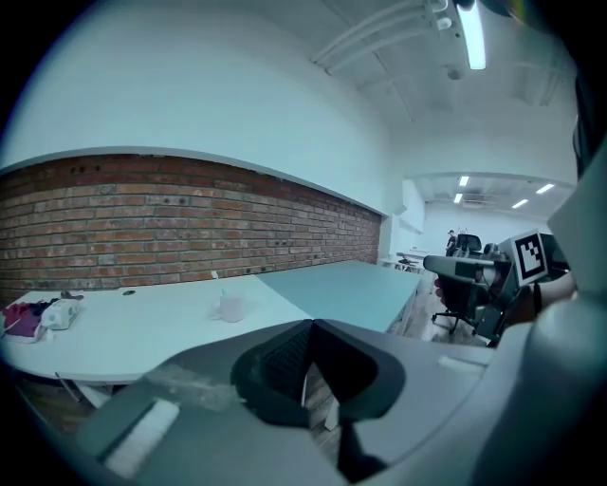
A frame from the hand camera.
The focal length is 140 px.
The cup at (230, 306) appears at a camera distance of 0.387 m.
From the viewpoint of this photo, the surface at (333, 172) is 1.054 m away.
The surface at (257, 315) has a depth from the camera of 0.451 m.
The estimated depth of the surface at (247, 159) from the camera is 0.638 m.
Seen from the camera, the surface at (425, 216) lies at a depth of 4.642 m.
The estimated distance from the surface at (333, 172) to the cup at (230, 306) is 1.110 m.
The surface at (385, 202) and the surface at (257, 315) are 2.042 m apart.
